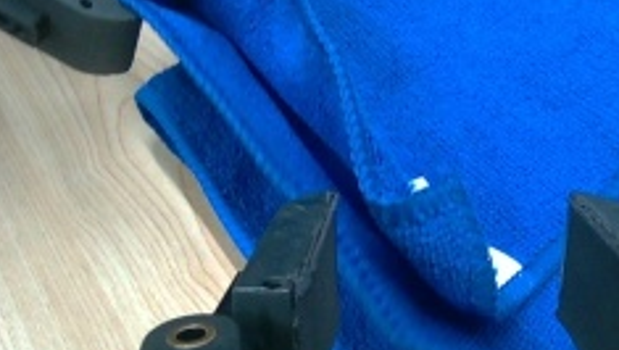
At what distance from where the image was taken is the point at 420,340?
125mm

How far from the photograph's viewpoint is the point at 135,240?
0.184 m

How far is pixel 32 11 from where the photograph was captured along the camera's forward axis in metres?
0.155

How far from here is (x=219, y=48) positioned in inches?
6.18

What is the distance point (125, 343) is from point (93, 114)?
0.094m

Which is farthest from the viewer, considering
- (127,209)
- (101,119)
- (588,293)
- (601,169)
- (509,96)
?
(101,119)

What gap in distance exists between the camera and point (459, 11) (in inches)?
7.42

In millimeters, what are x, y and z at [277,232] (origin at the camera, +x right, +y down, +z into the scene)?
(-4, 8, 84)

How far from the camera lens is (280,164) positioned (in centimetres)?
13.6

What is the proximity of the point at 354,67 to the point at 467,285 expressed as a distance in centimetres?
9.1

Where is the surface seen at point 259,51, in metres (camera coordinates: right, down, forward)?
(-0.012, -0.033, 0.157)

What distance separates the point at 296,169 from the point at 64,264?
89 millimetres

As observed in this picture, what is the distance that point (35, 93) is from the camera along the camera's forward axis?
23.8cm

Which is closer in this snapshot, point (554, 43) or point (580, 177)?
point (580, 177)

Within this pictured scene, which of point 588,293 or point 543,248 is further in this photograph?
point 543,248

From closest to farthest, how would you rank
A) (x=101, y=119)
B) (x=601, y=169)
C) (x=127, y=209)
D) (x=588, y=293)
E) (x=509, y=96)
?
1. (x=588, y=293)
2. (x=601, y=169)
3. (x=509, y=96)
4. (x=127, y=209)
5. (x=101, y=119)

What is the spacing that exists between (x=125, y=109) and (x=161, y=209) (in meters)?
0.051

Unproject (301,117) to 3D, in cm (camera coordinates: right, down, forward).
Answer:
(-0.1, -1.5, 14.8)

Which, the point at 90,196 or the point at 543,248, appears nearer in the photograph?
the point at 543,248

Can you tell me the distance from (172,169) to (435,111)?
0.290ft

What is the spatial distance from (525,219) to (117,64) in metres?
0.117

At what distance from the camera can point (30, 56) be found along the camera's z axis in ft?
0.830

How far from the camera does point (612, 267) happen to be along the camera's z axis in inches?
2.85
